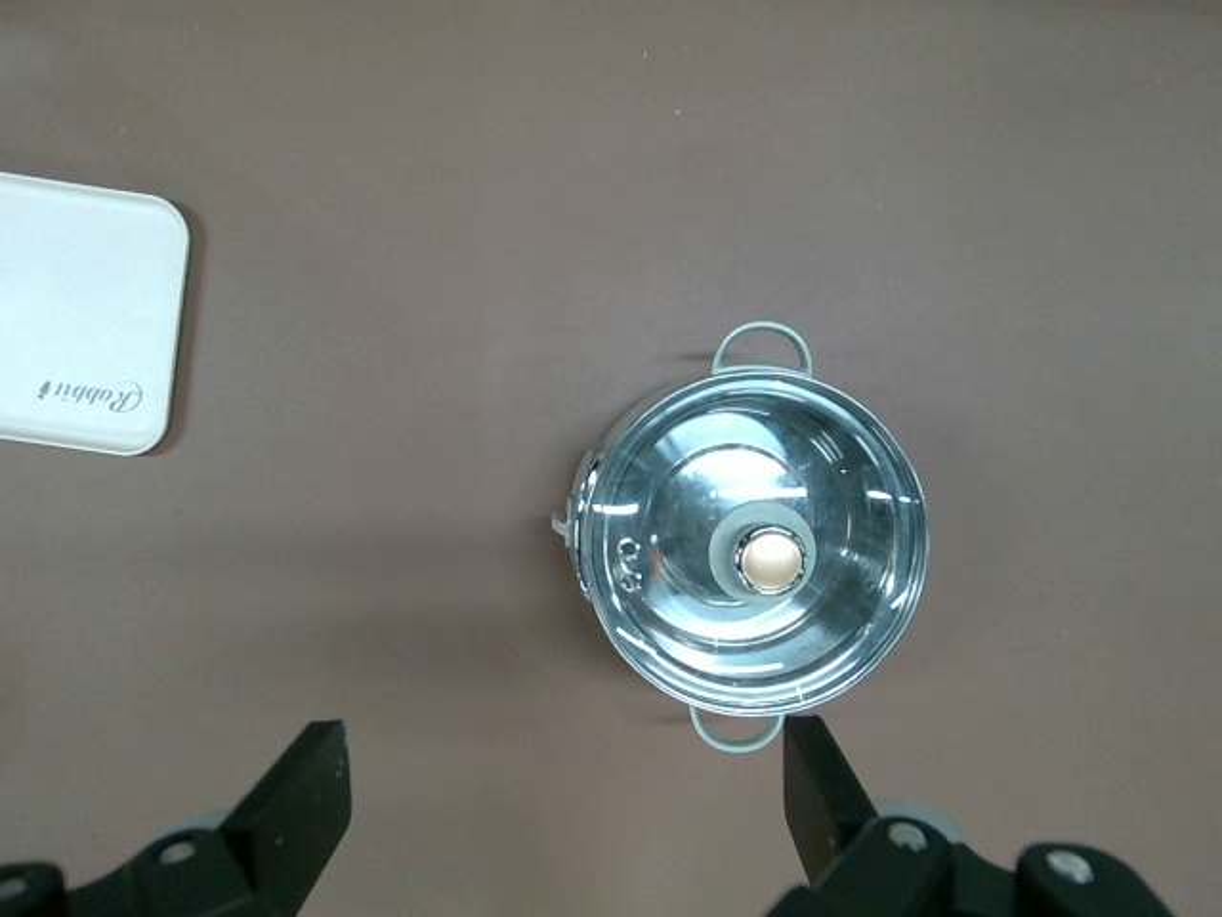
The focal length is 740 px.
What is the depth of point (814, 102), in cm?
62.0
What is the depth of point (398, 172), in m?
0.620
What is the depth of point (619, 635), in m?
0.518
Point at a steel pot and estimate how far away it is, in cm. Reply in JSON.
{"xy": [739, 524], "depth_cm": 47.8}
